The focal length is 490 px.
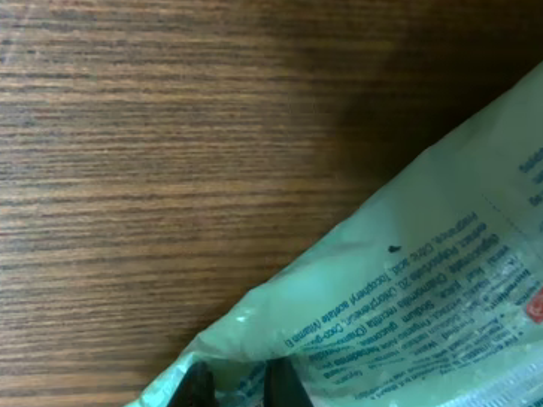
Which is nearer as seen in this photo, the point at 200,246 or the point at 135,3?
the point at 135,3

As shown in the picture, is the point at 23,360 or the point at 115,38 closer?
the point at 115,38

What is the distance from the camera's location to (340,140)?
0.294 feet

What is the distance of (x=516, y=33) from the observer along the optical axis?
88 millimetres

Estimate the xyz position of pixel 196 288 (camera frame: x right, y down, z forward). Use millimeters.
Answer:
(-15, 17, 97)

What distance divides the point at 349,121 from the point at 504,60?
3.0cm

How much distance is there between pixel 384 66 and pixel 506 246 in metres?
0.036

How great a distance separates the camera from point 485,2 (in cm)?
8.4

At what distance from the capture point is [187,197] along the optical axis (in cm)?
8.8

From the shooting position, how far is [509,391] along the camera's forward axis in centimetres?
9.0

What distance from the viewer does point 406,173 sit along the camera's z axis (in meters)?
0.082

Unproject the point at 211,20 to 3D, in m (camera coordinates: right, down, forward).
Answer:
(-0.009, -0.028, 0.075)

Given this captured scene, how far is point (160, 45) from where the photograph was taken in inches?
2.96

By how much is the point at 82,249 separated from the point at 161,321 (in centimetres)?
2.3

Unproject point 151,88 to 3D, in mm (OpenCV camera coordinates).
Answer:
(-19, -19, 78)

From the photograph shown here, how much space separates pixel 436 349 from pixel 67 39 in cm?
7.9

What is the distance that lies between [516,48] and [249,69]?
4.8cm

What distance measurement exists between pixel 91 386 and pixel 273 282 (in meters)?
0.050

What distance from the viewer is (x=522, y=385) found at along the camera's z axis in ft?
0.294

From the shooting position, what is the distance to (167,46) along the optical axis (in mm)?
75
